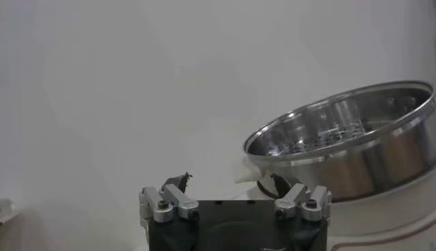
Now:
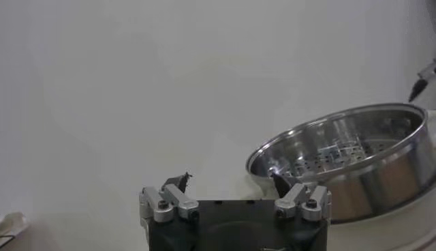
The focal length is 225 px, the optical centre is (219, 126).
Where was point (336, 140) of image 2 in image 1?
[338, 123]
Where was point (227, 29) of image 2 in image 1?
[225, 10]
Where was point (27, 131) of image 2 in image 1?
[17, 115]
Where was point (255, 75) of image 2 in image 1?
[254, 58]
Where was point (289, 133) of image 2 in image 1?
[289, 116]
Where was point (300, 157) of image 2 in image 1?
[300, 141]
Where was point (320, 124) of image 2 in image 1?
[321, 106]
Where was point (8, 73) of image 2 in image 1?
out of view
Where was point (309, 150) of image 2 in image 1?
[309, 133]
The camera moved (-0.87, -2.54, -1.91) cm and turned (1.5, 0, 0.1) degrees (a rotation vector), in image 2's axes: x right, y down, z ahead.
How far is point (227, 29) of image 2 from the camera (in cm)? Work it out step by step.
Same point in image 1: (225, 10)
Lens distortion: small
With the camera's turn undone = (225, 10) rotated by (-1.5, 0, -0.1) degrees = (225, 17)
Disparity in y = 17 - 29 = -12 px
Pixels from centre = 17 - 126 = -109 px
Depth = (focal length × move down - pixels from centre × move ahead) / disparity = (225 × (-2.54) - (-109) × (-1.91)) / (-12) = (-571.5 - 208.19) / (-12) = -779.69 / (-12) = 65.0 cm
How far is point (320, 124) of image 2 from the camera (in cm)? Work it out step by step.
Same point in image 1: (321, 106)
Lens distortion: small
With the camera's turn undone = (321, 106) rotated by (-1.5, 0, -0.1) degrees = (321, 112)
Disparity in y = 112 - 124 = -12 px
Pixels from centre = 112 - 126 = -14 px
Depth = (focal length × move down - pixels from centre × move ahead) / disparity = (225 × (-2.54) - (-14) × (-1.91)) / (-12) = (-571.5 - 26.74) / (-12) = -598.24 / (-12) = 49.9 cm
